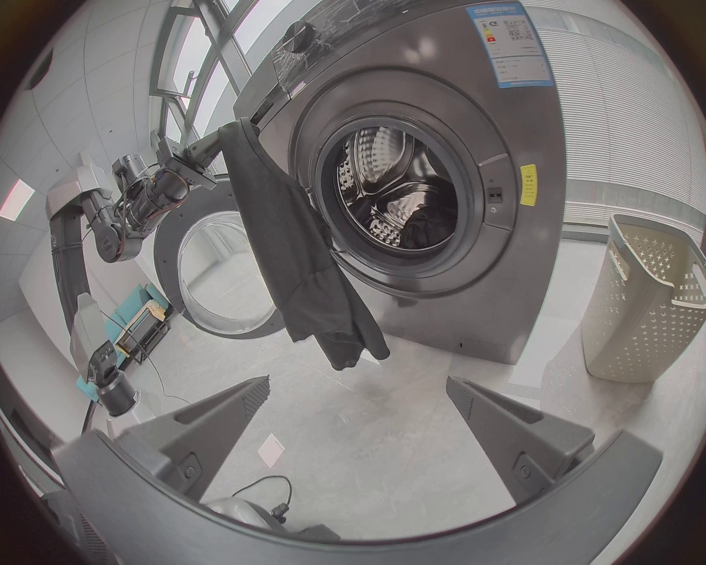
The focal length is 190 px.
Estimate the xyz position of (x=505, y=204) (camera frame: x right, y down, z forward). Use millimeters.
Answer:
(204, -105, 204)

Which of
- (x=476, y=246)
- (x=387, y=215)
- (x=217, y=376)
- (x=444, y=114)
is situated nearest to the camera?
(x=444, y=114)

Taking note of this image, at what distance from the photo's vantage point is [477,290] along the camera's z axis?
319mm

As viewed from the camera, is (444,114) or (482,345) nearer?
(444,114)

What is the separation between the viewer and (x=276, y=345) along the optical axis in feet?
2.76

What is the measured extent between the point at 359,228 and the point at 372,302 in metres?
0.22

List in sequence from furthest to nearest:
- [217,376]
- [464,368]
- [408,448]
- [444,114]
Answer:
[217,376] → [464,368] → [408,448] → [444,114]

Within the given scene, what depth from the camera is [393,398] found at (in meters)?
0.48

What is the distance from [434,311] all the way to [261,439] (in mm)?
691

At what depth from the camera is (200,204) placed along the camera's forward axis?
1.086 ft

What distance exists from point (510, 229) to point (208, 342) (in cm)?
165.0

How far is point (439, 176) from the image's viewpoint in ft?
1.54

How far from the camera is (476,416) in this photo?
6.8 cm

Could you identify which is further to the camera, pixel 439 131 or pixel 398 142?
pixel 398 142

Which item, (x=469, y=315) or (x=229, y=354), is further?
(x=229, y=354)

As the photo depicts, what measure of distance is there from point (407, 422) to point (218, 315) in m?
0.58

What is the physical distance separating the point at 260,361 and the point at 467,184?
97.5 centimetres

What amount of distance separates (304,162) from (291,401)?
0.72m

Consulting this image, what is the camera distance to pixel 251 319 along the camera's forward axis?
1.637ft

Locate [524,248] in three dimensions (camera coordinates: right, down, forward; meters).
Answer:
(0.248, -0.049, 0.217)

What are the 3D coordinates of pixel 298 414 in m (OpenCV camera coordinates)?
(-0.182, 0.433, 0.539)

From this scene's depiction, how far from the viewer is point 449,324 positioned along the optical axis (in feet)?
1.42

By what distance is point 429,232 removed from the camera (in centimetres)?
41.5
